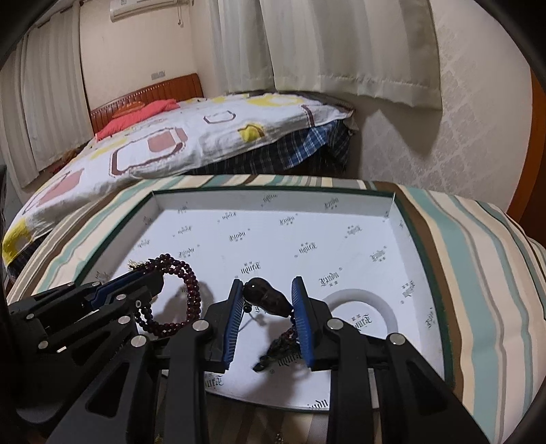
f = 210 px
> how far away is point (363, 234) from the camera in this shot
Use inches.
roughly 8 in
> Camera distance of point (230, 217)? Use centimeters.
roughly 26 cm
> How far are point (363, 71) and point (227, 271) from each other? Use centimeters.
roughly 83 cm
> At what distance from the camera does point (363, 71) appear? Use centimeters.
roughly 53 cm
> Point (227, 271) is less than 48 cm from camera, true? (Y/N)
Y
